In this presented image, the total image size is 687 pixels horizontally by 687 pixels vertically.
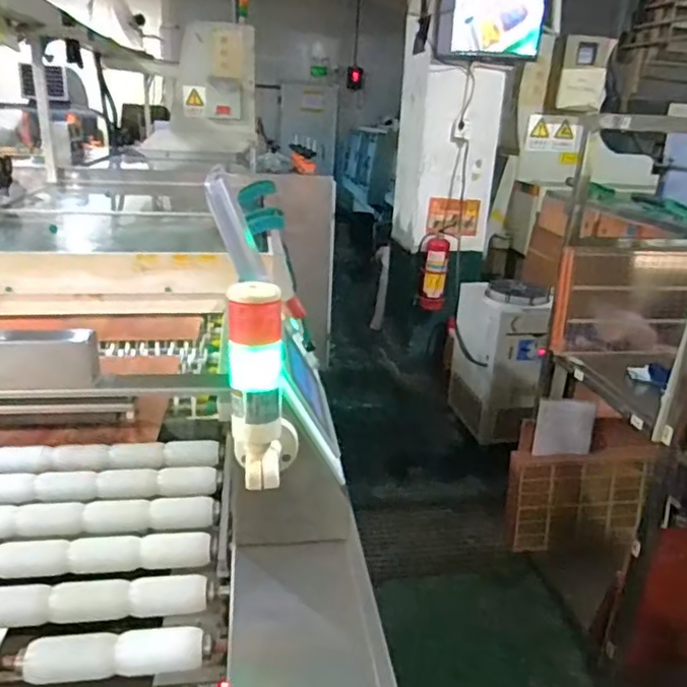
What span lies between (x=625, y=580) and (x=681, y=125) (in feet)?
3.842

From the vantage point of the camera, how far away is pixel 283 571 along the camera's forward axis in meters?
0.674

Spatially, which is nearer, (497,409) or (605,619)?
(605,619)

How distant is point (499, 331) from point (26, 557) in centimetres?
223.3

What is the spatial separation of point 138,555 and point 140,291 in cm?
94.2

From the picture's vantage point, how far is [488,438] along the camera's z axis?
2.883m

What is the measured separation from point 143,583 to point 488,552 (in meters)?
1.780

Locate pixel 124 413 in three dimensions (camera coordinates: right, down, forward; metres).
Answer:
(-0.385, 0.122, 1.065)

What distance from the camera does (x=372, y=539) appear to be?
236.4 cm

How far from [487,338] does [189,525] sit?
83.98 inches

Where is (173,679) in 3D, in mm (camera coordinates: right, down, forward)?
(-205, 404, 729)

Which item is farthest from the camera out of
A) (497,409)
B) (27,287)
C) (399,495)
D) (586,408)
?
(497,409)

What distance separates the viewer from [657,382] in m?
1.724

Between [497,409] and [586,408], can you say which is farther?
[497,409]

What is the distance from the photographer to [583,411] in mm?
2112

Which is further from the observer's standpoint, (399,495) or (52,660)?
(399,495)

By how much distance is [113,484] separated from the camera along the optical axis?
92.3cm

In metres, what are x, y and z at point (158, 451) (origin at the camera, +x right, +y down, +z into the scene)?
(-0.312, 0.182, 1.019)

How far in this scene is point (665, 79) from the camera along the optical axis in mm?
1919

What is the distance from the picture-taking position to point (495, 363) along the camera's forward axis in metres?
2.740

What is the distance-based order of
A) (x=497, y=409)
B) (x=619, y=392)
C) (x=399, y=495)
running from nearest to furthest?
1. (x=619, y=392)
2. (x=399, y=495)
3. (x=497, y=409)

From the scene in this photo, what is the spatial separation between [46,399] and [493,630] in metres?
1.515

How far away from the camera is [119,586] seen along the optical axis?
720mm
